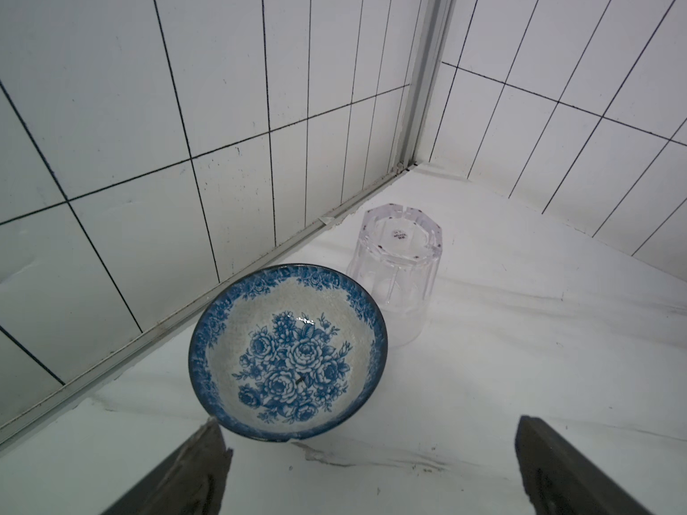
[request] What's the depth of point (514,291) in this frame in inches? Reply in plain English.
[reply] Point (514,291) sits 12.3 inches from the camera.
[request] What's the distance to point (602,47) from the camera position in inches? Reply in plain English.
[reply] Relative to the camera, point (602,47) sits at a depth of 13.6 inches.
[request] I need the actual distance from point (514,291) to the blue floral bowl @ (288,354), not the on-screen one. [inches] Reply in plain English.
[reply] The distance separating point (514,291) and the blue floral bowl @ (288,354) is roughly 9.6 inches.
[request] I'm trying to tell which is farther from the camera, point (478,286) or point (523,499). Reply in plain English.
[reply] As for point (478,286) and point (523,499), the farther away is point (478,286).
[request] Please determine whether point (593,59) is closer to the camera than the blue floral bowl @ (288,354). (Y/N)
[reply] N
